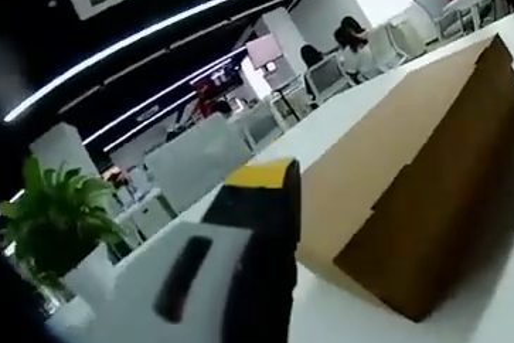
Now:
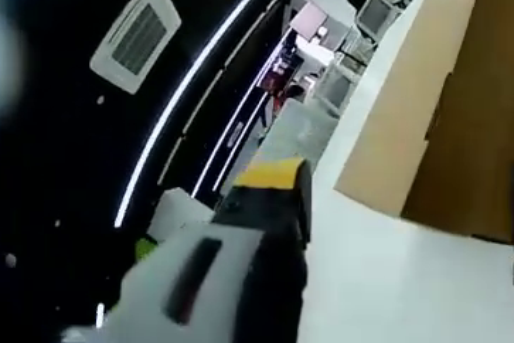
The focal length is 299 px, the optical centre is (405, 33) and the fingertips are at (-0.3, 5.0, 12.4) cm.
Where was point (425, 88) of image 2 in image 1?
[376, 167]
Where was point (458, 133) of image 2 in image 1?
[396, 220]
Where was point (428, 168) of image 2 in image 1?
[365, 232]
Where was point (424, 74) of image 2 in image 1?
[377, 154]
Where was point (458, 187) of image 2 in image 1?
[385, 260]
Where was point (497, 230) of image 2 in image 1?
[408, 305]
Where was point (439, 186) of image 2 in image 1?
[370, 251]
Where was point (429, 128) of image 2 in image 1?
[377, 201]
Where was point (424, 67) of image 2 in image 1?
[378, 148]
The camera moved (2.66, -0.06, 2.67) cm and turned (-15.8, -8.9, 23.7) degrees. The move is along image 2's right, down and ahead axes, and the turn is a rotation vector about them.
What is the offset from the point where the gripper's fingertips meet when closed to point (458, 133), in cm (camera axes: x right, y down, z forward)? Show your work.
In image 1: (396, 220)
Lens distortion: too large to triangulate
Estimated depth ≈ 14.7 cm
Right of the camera ≈ 2.7 cm
Down from the camera ≈ 5.2 cm
From the fingertips = (right, down, depth) − fingertips = (2.7, 5.2, 14.7) − (-0.3, 5.0, 12.4) = (3.0, 0.2, 2.3) cm
Would the fingertips close on that exact spot? no
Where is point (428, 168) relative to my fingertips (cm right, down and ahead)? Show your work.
In image 1: (365, 232)
Lens distortion: too large to triangulate
Estimated depth ≈ 13.2 cm
Right of the camera ≈ 1.1 cm
Down from the camera ≈ 6.4 cm
From the fingertips = (right, down, depth) − fingertips = (1.1, 6.4, 13.2) − (-0.3, 5.0, 12.4) = (1.4, 1.4, 0.8) cm
Would the fingertips close on that exact spot? maybe
